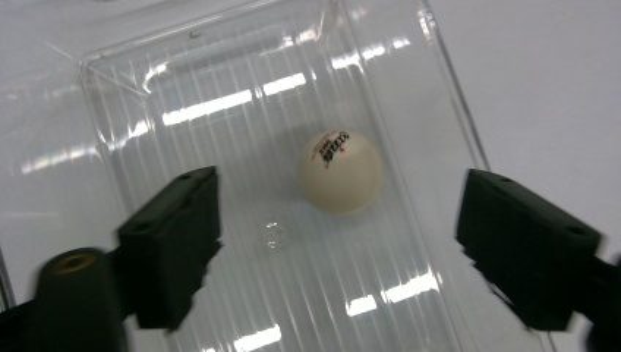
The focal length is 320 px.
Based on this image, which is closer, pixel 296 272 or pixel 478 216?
pixel 478 216

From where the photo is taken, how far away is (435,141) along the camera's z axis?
0.576ft

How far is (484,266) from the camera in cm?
8.5

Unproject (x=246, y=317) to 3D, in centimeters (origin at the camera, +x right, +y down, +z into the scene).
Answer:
(-3.4, 7.7, 17.1)

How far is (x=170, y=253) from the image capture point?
0.222 feet

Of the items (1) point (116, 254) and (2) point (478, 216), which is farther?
(2) point (478, 216)

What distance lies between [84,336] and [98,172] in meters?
0.150

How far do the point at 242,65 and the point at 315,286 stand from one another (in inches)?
5.04

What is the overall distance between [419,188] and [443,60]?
0.239 feet

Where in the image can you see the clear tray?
[410, 81]

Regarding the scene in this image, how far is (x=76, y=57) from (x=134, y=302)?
0.551 ft

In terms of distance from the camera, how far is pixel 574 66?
179 mm

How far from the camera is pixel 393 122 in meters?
0.175

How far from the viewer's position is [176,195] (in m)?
0.079

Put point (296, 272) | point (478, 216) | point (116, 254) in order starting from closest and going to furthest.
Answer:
1. point (116, 254)
2. point (478, 216)
3. point (296, 272)

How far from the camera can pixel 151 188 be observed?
0.565 feet

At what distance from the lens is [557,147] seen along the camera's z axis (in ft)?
0.581

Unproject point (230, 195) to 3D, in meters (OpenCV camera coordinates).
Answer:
(-0.043, 0.011, 0.173)
